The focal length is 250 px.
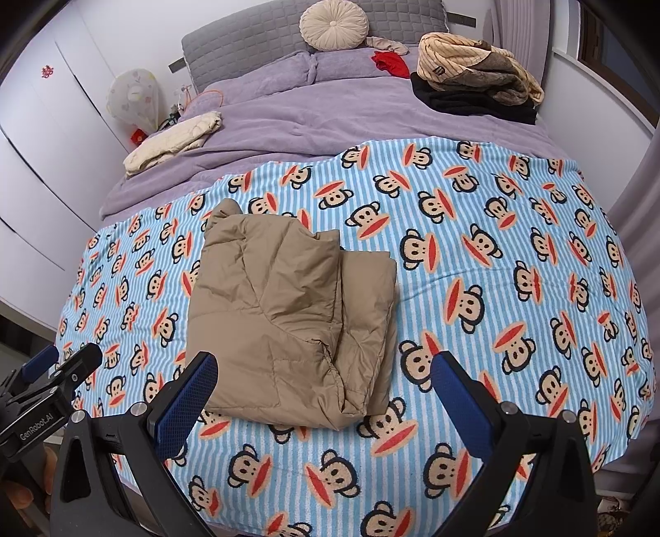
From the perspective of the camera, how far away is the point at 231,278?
0.33m

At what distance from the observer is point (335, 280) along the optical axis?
324 mm

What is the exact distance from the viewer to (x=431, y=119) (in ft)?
1.86

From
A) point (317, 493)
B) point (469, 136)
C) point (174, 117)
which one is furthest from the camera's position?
point (174, 117)

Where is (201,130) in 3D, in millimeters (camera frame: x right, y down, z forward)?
(-443, -552, 727)

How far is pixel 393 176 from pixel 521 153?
404mm

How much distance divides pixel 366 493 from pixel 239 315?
30.1 cm

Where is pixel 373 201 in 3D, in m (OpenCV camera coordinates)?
(0.099, -0.161, 0.483)

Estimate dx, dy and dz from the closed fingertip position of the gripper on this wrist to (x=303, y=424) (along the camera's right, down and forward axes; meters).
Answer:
(-0.022, 0.117, 0.114)

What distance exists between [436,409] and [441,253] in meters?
0.25

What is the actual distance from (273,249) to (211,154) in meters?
0.58

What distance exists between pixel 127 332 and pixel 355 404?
21.79 inches

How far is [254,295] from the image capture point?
1.029 feet

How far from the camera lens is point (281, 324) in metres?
0.29

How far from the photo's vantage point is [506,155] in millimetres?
456

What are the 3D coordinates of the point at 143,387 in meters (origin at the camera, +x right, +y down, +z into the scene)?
(-0.365, 0.213, 0.388)

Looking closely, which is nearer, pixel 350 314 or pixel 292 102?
pixel 350 314

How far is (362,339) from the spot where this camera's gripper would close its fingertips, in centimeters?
18.1

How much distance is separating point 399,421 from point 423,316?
0.16m

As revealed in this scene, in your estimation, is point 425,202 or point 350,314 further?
point 425,202

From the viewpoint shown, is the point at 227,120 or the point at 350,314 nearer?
the point at 350,314

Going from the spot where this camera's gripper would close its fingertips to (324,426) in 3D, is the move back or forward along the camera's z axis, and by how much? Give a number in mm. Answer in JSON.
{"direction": "forward", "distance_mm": 114}

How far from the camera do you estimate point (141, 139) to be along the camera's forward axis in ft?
4.91

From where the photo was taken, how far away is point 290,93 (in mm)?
795

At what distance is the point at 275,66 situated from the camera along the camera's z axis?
3.317ft

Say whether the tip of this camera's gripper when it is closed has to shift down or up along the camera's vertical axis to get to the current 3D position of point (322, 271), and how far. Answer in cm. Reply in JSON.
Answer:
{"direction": "up", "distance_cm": 4.9}

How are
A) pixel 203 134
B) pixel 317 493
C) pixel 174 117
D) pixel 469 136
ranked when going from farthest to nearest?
pixel 174 117
pixel 203 134
pixel 469 136
pixel 317 493
